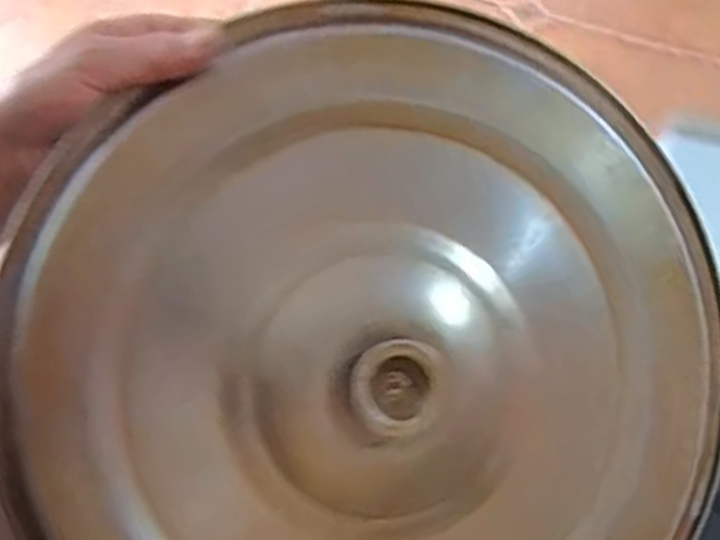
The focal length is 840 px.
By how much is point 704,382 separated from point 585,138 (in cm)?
13.4

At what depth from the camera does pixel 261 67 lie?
1.214 ft

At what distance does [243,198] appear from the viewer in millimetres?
380

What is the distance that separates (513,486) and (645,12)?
199.4cm

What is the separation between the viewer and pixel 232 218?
38.0cm

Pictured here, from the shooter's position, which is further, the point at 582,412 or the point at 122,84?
the point at 582,412

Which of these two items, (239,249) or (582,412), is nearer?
(239,249)

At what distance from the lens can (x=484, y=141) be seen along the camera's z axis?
41.0cm

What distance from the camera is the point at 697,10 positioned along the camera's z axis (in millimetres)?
2127

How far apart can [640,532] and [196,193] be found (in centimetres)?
26.9

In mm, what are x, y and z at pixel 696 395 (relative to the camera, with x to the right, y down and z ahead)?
(163, 62, 429)

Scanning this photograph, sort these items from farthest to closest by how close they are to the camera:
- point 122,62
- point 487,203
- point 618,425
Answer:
point 487,203 > point 618,425 > point 122,62

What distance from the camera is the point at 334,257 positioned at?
1.268 ft

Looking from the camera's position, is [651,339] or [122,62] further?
[651,339]

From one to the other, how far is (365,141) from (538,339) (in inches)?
5.55

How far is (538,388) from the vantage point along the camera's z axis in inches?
17.36

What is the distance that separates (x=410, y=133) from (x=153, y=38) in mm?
125

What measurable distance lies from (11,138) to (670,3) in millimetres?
2070

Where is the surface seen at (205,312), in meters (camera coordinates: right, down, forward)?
(-0.073, 0.020, 0.385)

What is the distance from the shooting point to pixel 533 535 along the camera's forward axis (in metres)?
0.421

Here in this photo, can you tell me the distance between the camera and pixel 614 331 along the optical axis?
442 mm

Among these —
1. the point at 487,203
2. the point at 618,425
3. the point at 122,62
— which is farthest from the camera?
the point at 487,203

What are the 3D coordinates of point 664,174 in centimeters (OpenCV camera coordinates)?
(15.0, -4.8, 43.5)
